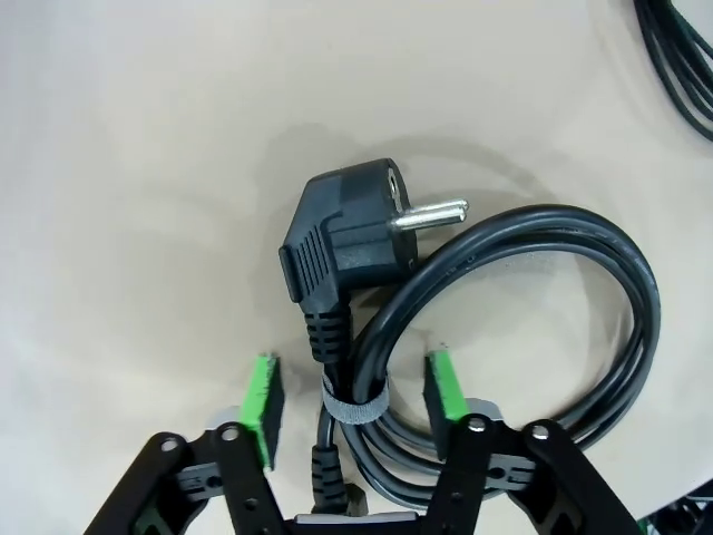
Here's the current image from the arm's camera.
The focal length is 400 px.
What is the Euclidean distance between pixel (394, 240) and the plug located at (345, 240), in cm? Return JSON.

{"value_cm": 1.3}

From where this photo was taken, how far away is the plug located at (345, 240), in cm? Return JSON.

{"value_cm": 10.6}

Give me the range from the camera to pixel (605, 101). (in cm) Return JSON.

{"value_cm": 12.3}

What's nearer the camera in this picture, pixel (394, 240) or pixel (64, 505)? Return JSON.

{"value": "pixel (394, 240)"}

